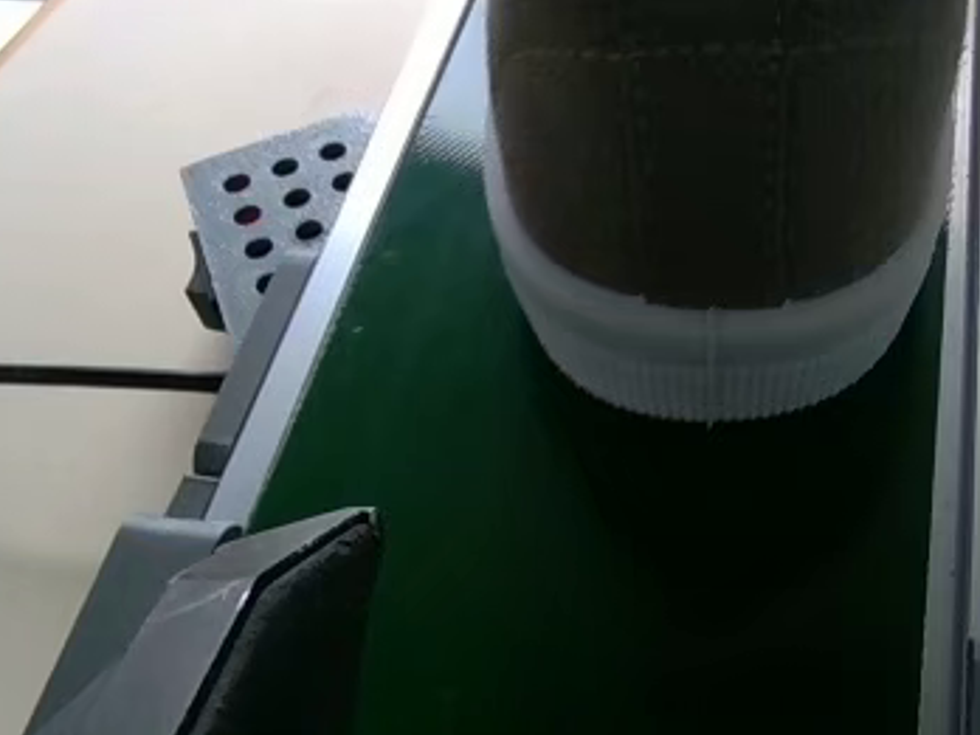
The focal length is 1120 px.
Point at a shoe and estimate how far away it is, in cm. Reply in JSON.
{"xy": [727, 4], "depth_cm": 10.0}
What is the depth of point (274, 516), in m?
0.14
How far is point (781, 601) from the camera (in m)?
0.13
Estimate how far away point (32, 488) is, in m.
0.20
